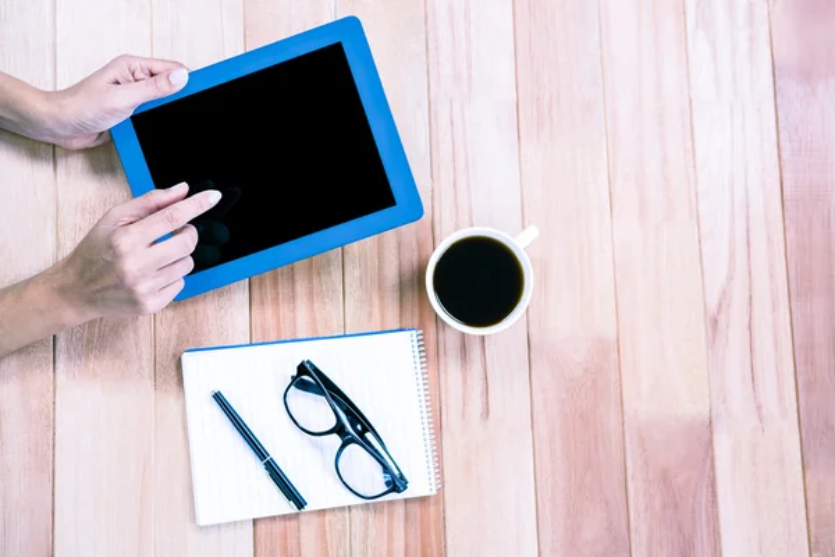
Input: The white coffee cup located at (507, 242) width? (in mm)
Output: It's about 94 millimeters across.
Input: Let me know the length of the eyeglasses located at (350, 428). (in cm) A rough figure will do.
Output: Roughly 14 centimeters at its longest.
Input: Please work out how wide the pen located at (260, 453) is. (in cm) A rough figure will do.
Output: 1 centimeter, roughly.
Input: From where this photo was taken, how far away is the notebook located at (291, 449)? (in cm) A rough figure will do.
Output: Depth: 98 centimeters.
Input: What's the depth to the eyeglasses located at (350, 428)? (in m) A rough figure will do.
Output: Roughly 0.97 meters from the viewpoint.
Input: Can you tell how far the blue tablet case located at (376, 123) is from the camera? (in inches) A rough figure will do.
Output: It's about 37 inches away.
